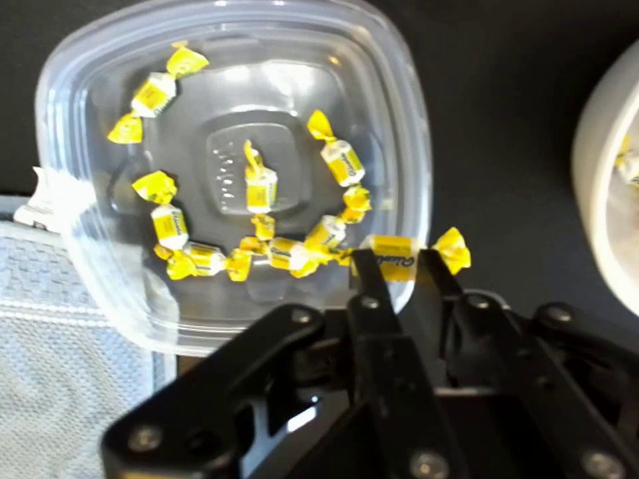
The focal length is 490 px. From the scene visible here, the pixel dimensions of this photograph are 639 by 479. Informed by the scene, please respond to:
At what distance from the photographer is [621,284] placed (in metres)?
0.217

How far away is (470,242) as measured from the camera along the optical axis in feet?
0.962

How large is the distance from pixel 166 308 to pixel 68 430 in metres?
0.121

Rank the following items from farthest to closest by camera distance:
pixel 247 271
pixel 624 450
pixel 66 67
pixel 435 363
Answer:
pixel 435 363 > pixel 247 271 > pixel 66 67 > pixel 624 450

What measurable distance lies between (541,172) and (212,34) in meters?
0.192

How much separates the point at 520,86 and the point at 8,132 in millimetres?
277

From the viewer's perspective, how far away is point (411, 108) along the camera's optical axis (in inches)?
9.65

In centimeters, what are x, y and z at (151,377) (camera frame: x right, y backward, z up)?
(-11.2, -32.2, -9.2)

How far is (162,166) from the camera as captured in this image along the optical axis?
10.73 inches

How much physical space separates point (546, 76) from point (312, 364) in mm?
213

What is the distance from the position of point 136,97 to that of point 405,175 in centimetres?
14.4

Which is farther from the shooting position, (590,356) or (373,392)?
(590,356)

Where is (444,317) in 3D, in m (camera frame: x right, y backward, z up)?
(0.036, -0.141, -0.022)

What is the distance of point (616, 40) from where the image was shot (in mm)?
247

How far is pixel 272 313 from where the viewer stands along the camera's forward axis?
0.122 meters

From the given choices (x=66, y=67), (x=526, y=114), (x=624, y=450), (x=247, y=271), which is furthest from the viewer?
(x=247, y=271)

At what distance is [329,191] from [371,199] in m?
0.024

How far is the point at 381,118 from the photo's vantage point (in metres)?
0.256

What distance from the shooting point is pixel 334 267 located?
0.963 ft

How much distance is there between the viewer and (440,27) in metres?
0.245

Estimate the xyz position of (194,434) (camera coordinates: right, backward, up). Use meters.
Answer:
(-0.022, -0.084, -0.034)

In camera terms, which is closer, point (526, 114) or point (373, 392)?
point (373, 392)

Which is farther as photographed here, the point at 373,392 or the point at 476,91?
the point at 476,91
